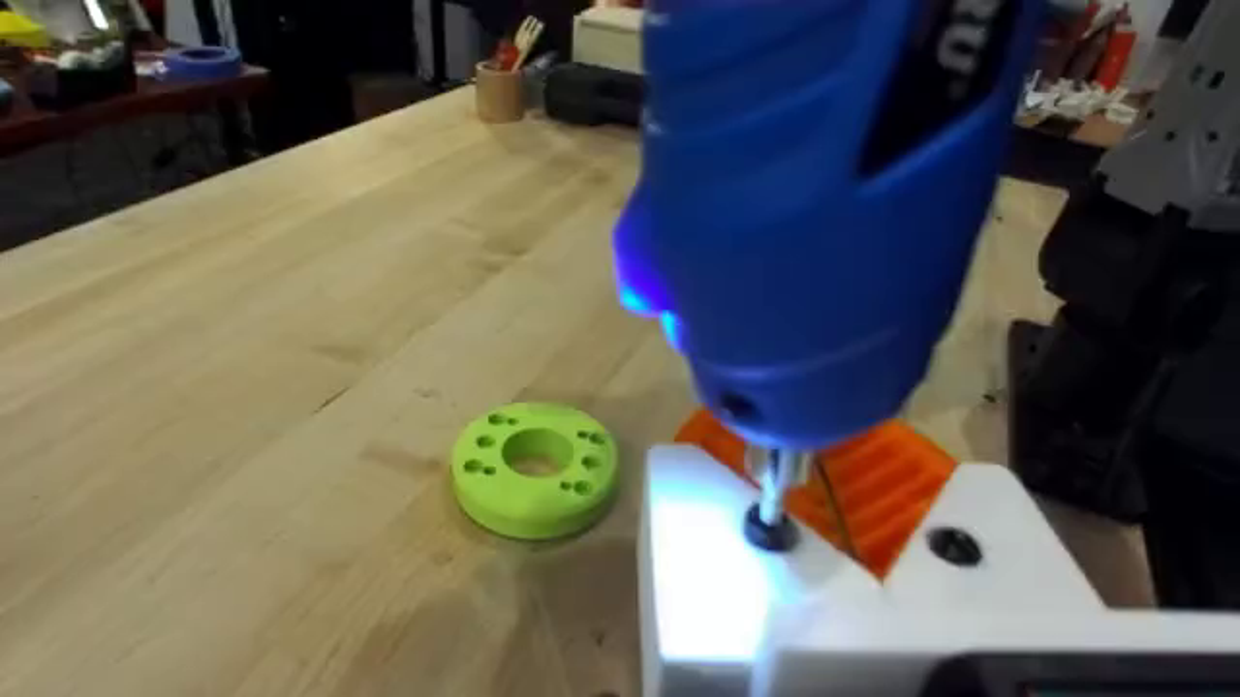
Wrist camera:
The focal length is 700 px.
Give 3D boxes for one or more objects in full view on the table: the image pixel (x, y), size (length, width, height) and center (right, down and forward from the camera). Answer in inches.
- green plastic ring: [526, 471]; [3.2, 3.2, 0.8]; [-1.8, 2.6, 14.5] in

